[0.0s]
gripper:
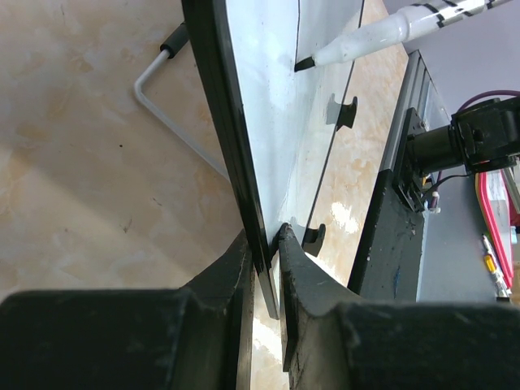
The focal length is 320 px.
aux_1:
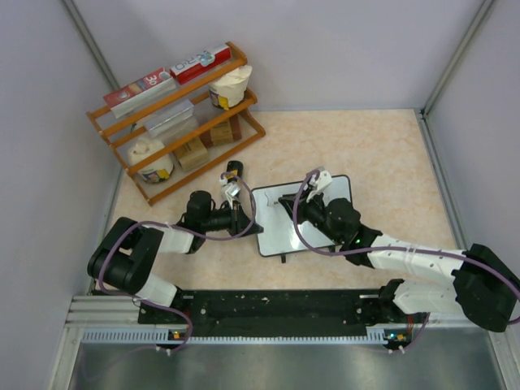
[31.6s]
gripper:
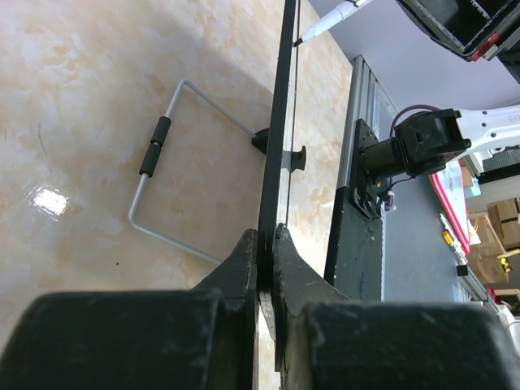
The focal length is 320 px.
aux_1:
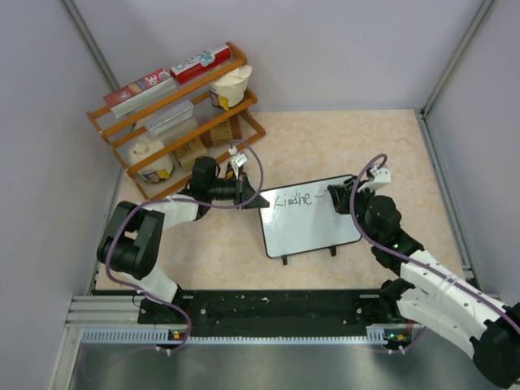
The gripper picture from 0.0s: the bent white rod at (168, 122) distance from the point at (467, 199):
28.6 in
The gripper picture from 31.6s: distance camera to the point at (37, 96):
8.1 in
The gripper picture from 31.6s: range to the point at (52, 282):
7.3 in
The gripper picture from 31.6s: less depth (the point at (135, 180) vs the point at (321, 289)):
the point at (321, 289)
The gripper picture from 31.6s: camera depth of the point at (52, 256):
7.4 in
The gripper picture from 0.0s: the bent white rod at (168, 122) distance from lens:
7.7 in
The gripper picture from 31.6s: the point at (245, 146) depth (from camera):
13.5 in
